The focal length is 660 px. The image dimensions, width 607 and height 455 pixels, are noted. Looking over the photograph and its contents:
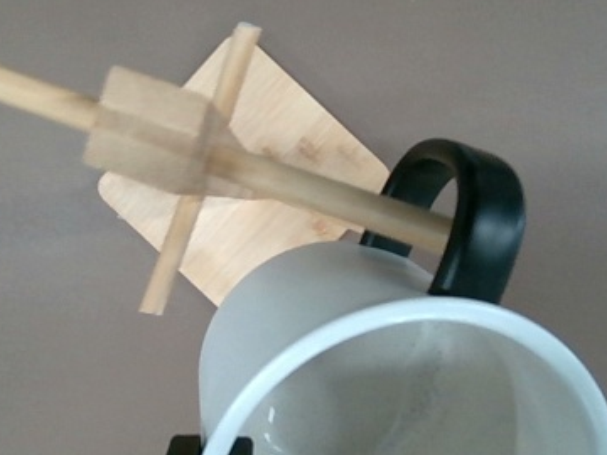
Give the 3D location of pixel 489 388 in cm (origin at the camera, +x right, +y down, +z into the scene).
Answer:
(5.4, 4.7, 19.4)

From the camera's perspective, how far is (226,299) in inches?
7.37

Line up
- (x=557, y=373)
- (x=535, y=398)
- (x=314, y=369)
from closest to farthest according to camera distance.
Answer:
(x=557, y=373) → (x=535, y=398) → (x=314, y=369)

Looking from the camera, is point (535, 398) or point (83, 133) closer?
point (535, 398)

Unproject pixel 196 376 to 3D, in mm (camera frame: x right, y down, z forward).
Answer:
(-84, 116, 499)

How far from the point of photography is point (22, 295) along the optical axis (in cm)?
49.4

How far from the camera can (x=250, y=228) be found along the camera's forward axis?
0.487m

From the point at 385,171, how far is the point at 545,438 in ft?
1.094

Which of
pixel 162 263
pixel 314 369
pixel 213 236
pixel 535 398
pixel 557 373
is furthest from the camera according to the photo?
pixel 213 236

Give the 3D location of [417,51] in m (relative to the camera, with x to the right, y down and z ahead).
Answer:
(0.083, -0.130, 0.496)

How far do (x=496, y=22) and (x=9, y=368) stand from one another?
1.496 feet

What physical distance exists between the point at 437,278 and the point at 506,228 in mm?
17

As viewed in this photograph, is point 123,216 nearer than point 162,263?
No

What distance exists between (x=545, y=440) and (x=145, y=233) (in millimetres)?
369

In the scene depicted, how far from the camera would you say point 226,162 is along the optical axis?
170 millimetres

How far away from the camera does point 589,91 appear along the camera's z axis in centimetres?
50.0

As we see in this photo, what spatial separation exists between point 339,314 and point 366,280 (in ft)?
0.069

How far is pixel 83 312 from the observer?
0.495 m

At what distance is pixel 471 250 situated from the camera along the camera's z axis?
136 mm

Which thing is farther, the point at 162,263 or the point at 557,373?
the point at 162,263

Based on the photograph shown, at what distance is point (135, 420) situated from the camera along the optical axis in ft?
1.636

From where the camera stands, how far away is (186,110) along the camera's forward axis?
0.157 metres

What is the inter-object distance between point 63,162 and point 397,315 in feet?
1.373
